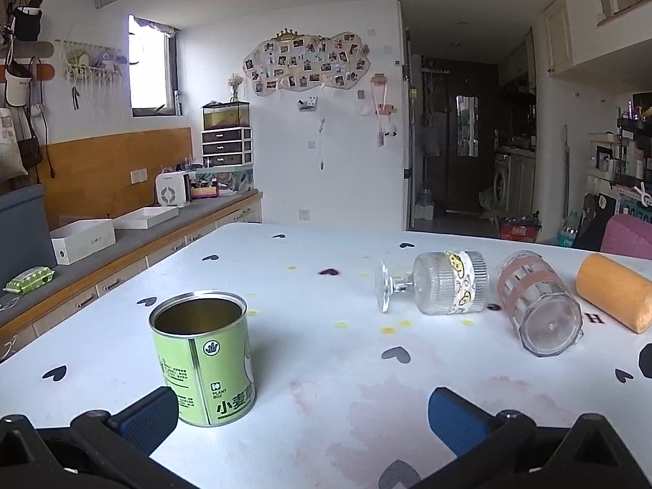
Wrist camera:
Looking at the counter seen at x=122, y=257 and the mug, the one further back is the counter.
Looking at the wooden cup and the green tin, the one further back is the wooden cup.
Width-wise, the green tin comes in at 3 inches.
